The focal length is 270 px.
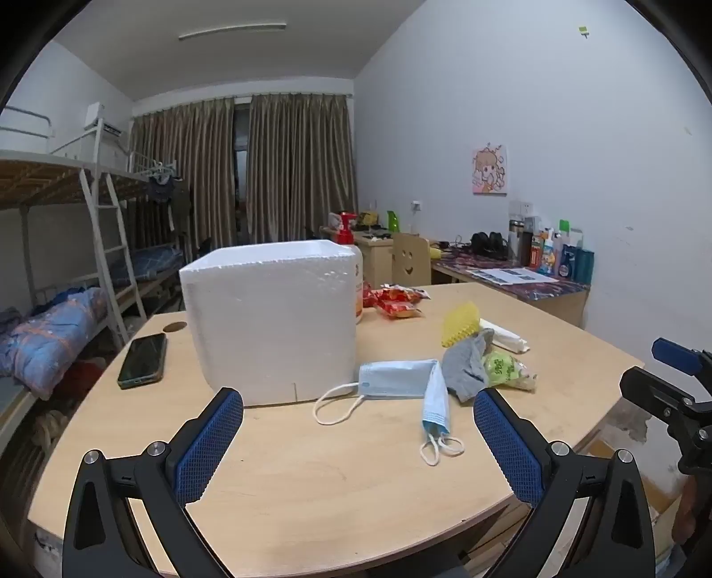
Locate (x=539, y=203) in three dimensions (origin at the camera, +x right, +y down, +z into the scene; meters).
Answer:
(0.899, -0.526, 1.068)

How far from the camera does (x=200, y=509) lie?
0.147 metres

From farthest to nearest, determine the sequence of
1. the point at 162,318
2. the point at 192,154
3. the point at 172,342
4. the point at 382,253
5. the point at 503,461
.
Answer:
the point at 192,154 → the point at 382,253 → the point at 162,318 → the point at 172,342 → the point at 503,461

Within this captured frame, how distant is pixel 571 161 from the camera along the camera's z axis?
0.818 meters

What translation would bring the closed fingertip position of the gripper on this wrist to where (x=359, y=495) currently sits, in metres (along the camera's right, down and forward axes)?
(0.001, 0.113, 0.050)

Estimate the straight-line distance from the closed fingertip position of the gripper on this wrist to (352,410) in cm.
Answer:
17.1

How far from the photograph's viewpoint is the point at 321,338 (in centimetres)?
26.8

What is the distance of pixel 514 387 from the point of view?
0.996 feet

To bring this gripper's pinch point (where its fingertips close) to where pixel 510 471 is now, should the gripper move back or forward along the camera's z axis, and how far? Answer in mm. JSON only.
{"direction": "back", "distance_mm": 63}

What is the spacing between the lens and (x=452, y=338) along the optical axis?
1.355 ft

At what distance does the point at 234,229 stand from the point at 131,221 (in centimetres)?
161.3

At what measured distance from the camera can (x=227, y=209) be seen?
3.174m

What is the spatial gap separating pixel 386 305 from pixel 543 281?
720 mm

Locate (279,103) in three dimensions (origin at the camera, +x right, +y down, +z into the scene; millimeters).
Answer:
(-1088, -2836, 2867)

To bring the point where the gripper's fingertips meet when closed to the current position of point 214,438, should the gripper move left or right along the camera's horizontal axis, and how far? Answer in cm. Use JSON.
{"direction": "left", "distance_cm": 4.8}

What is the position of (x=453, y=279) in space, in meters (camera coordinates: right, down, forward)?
(0.375, -0.117, 1.035)

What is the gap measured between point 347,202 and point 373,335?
3.524 m

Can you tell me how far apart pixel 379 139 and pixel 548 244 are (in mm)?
2434

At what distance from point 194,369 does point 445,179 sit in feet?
6.412

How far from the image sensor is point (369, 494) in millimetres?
182

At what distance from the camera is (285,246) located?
0.386 m

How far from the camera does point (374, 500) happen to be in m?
0.176

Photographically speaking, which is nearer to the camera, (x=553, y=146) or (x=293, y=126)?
(x=553, y=146)

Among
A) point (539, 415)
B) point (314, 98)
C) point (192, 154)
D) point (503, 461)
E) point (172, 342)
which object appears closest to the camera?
point (503, 461)

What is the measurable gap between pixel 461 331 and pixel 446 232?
1.646 metres

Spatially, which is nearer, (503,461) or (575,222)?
(503,461)

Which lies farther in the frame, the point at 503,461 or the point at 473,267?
the point at 473,267
